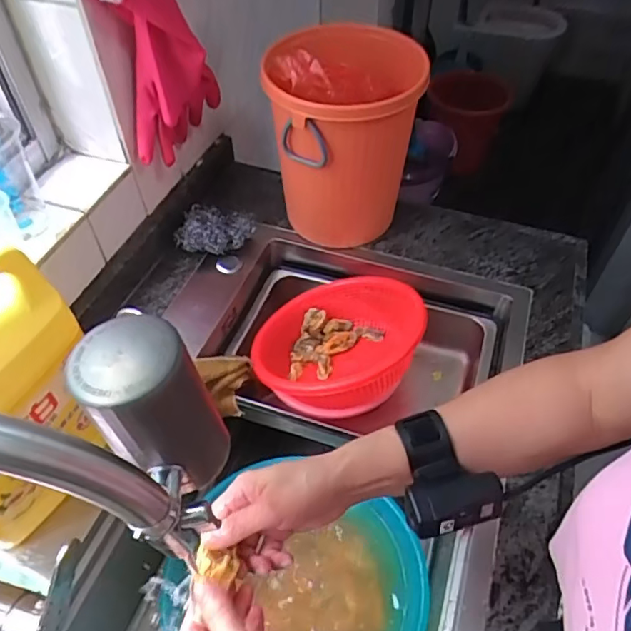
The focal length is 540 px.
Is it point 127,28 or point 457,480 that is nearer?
point 457,480

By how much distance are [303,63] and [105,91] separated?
228mm

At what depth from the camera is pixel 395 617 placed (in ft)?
2.022

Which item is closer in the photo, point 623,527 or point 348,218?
point 623,527

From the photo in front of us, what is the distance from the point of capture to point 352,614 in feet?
2.103

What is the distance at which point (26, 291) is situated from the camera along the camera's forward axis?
435mm

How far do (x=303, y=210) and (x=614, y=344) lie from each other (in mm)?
467

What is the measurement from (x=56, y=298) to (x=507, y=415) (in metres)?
0.377

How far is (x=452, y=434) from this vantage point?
420 mm

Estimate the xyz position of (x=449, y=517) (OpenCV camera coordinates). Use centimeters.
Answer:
(9.4, 14.2, 38.1)

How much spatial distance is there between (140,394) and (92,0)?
18.46 inches

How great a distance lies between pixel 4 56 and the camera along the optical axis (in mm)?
595

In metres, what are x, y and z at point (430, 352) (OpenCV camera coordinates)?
(0.174, 0.056, 0.822)

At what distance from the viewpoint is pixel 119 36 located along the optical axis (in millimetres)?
587

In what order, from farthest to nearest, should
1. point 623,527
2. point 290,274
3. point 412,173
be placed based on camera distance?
1. point 412,173
2. point 290,274
3. point 623,527

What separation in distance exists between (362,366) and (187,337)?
9.49 inches

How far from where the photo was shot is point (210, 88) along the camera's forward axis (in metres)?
0.703

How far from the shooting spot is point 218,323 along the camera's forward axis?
0.726 m

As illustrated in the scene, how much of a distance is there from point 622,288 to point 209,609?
56.92 inches

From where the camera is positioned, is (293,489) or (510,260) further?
(510,260)

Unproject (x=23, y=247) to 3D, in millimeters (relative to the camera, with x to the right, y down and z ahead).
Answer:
(-317, -74, 589)

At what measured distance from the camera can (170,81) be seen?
0.638 meters

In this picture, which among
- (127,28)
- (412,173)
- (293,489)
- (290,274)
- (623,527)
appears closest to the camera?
(623,527)
